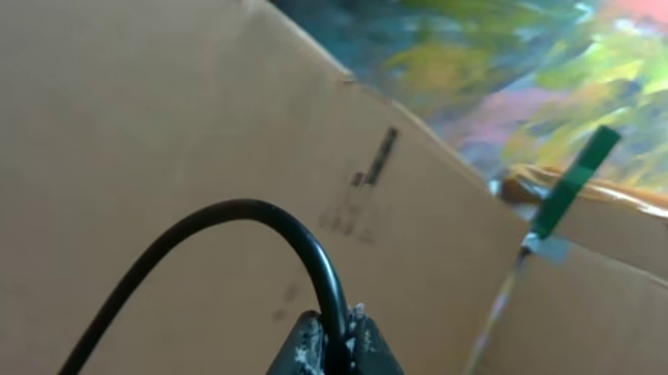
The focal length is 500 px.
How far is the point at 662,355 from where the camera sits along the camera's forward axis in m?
0.874

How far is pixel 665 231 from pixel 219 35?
0.924 m

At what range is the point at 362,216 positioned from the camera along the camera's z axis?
53.4 cm

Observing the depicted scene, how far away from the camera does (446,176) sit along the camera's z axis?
2.122 feet

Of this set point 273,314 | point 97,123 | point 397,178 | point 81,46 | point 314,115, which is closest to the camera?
point 81,46

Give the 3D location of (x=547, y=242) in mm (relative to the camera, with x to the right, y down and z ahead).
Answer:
(439, 113, 1019)

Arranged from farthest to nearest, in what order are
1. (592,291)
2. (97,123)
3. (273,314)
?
(592,291) → (273,314) → (97,123)

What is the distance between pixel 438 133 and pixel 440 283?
21.54 inches

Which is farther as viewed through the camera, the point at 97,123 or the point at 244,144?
the point at 244,144

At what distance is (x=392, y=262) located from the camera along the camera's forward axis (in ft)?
2.025

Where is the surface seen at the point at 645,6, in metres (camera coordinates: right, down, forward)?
(0.665, -0.385, 1.020)

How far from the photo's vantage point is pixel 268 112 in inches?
15.16

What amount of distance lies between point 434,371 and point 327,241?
1.558 ft

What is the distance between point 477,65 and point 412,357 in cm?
74.0

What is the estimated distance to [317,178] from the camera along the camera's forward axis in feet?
1.502

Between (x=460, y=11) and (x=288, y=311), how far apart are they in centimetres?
102.2

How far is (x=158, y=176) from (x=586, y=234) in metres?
0.903

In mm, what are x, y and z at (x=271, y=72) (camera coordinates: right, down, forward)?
(-47, -87, 374)

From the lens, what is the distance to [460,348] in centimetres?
92.4

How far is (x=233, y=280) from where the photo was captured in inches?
16.68

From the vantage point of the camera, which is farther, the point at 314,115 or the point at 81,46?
the point at 314,115

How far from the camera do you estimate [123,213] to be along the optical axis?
32.2 cm
